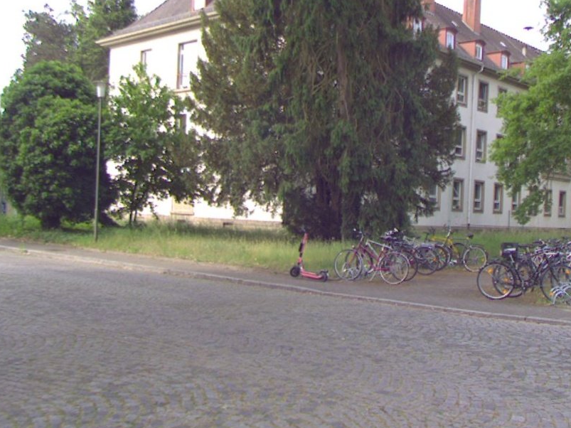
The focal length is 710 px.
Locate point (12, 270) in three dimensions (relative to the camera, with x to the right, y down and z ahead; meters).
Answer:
(-5.86, 1.17, 15.30)

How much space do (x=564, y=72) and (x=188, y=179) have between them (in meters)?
17.7

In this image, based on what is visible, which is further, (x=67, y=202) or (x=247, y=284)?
(x=67, y=202)

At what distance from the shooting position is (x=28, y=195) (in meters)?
26.5

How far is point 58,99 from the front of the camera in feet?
88.6

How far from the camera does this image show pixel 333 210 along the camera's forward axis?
2500cm

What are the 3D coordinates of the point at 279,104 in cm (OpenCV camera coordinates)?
(-20, -378, 2521)

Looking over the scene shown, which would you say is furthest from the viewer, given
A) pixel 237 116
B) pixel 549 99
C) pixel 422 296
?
pixel 549 99

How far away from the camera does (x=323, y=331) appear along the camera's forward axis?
8669mm

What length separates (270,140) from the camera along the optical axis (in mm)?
21446

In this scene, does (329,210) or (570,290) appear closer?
(570,290)

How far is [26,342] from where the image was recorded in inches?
307

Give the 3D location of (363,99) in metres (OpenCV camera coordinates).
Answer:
(2.37, -3.33, 21.39)

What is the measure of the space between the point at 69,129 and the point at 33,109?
92.8 inches

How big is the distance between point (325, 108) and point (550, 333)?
1342 centimetres

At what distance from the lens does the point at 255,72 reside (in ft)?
78.7

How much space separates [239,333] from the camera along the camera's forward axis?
27.7 feet

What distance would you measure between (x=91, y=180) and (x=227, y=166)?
593cm

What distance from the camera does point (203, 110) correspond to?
2425cm

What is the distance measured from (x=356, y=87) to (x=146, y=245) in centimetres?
887

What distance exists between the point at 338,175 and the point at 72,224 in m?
11.5

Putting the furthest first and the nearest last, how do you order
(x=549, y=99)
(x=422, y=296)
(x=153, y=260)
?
(x=549, y=99) → (x=153, y=260) → (x=422, y=296)

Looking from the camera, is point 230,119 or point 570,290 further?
point 230,119
